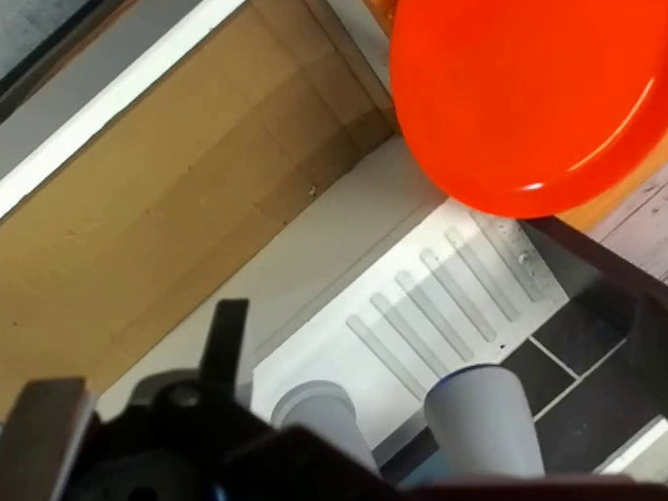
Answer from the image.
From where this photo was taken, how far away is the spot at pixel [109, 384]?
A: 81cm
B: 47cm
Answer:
B
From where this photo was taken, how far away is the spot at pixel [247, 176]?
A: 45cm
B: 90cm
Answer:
A
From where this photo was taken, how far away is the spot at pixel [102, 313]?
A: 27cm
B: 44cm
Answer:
B
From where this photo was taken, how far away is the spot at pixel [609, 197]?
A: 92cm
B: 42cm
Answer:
B
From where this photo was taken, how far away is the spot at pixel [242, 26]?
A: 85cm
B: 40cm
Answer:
B
